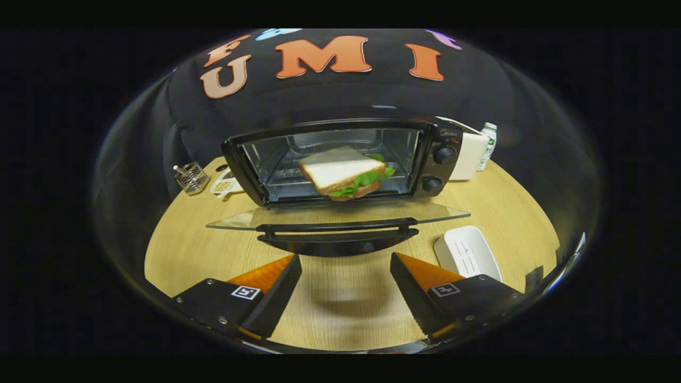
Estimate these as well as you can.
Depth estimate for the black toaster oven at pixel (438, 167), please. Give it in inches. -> About 9.9 in from the camera.
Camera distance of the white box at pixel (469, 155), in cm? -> 31.0 cm or so.
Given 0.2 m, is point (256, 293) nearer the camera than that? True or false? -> true
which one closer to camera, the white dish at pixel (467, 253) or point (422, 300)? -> I'd say point (422, 300).
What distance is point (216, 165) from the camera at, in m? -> Close to 0.635 m.
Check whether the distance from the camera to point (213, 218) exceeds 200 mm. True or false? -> true
